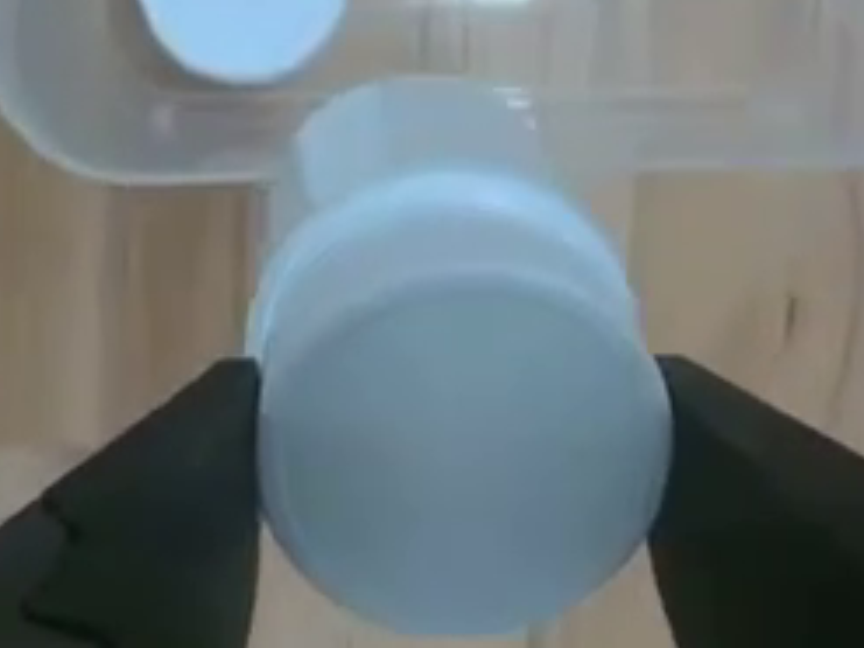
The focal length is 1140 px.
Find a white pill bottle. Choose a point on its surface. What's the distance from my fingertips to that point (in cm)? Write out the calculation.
Where the fingertips would meet: at (449, 406), depth ~ 10.9 cm
White pill bottle: at (466, 443), depth ~ 9.4 cm
Ahead = object depth - fingertip depth = 9.4 - 10.9 = -1.5 cm
Right of the fingertips ~ 0.0 cm
Down from the fingertips ~ 0.0 cm
Distance = sqrt(ahead**2 + right**2 + down**2) = sqrt((-1.5)**2 + 0.0**2 + 0.0**2) = 1.5 cm
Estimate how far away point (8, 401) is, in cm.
27.9
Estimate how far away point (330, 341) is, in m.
0.092
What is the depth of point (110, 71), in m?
0.270
